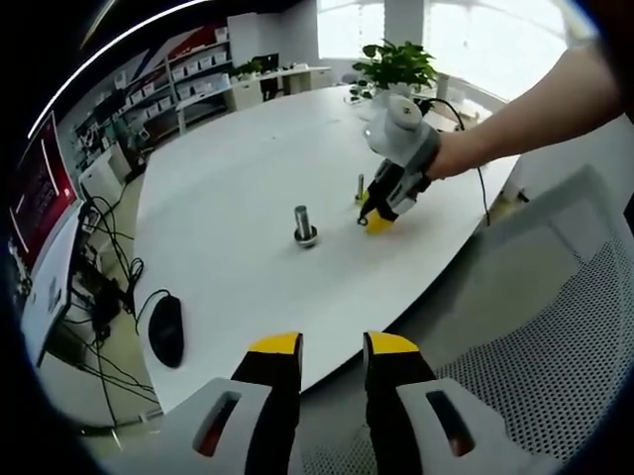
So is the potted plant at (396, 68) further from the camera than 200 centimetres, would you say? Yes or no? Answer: No.
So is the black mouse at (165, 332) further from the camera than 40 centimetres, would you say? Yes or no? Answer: No.
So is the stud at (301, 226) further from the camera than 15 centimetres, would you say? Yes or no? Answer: Yes.
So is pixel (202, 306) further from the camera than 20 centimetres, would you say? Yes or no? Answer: Yes.
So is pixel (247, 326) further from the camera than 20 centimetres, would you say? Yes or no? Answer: Yes.
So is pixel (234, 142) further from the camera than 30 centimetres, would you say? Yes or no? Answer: Yes.
